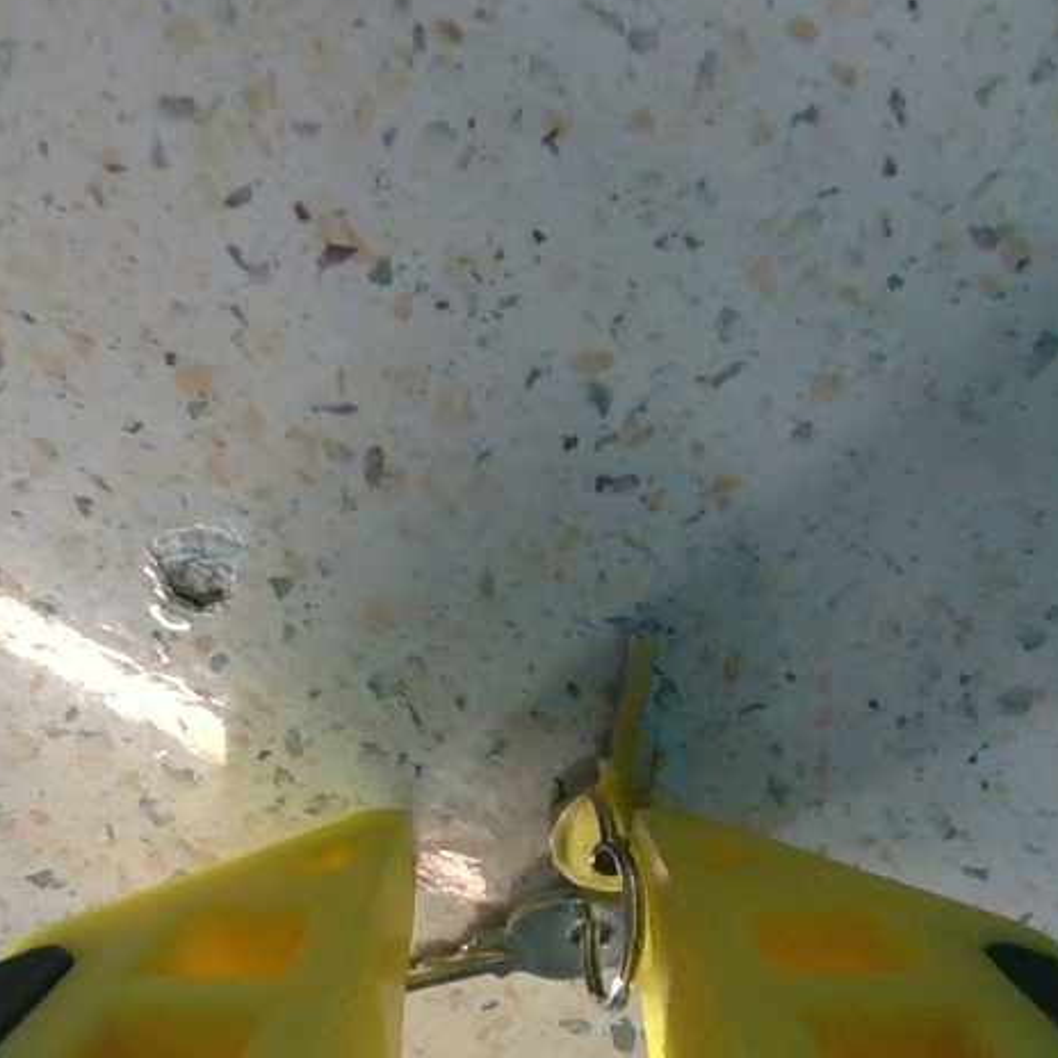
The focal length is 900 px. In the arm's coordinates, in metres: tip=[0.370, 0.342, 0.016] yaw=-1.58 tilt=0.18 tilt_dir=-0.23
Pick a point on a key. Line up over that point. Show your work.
Key: pixel (550, 942)
Going straight down, the gripper lands at: (519, 841)
Error right in the picture ≈ 0.003 m
Error up in the picture ≈ -0.013 m
Picture right, in the arm's axes = (cos(yaw), sin(yaw)) = (cos(-1.58), sin(-1.58)) = (-0.009, -1.000)
Picture up, in the arm's axes = (-sin(yaw), cos(yaw)) = (1.000, -0.009)
Move = error right × picture right + error up × picture up = 0.003 × (-0.009, -1.000) + (-0.013) × (1.000, -0.009) = (-0.013, -0.003) m
Goal = tip + move = (0.370, 0.342) + (-0.013, -0.003) = (0.357, 0.339) m
Length of the move = √((-0.013)² + (-0.003)²) = 0.013 m
Lined up already (within 0.02 m)? 0.013 < 0.02, so yes
